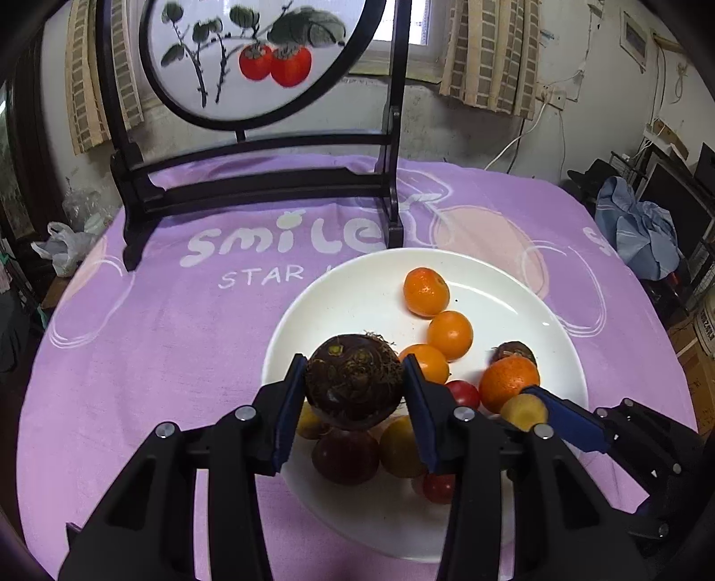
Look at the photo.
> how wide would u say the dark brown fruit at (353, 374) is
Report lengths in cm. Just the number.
3.9
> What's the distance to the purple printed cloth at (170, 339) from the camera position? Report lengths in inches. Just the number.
8.1
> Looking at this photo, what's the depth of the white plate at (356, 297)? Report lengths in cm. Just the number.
23.4
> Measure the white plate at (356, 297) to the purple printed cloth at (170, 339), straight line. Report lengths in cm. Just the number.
17.5
